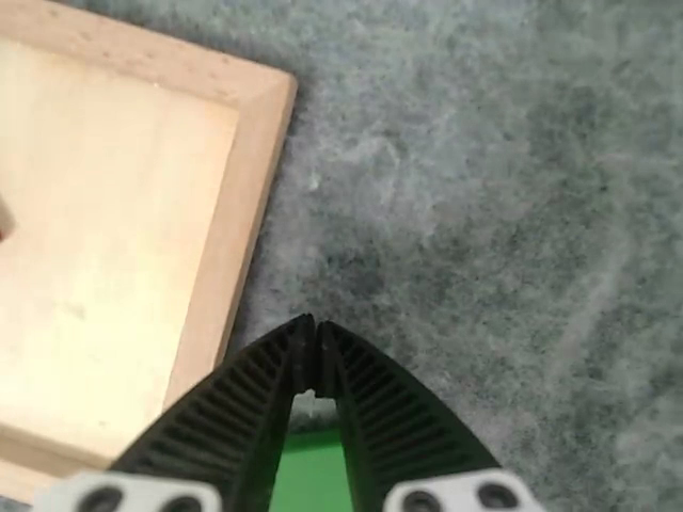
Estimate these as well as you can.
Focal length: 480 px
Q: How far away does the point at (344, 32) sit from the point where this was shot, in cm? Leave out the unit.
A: 11.3
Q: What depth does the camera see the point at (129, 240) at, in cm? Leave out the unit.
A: 12.1
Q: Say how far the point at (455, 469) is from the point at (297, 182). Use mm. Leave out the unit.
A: 72
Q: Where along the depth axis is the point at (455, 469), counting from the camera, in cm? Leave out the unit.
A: 7.6
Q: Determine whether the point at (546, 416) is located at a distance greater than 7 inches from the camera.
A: no
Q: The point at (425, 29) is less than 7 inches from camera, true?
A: yes
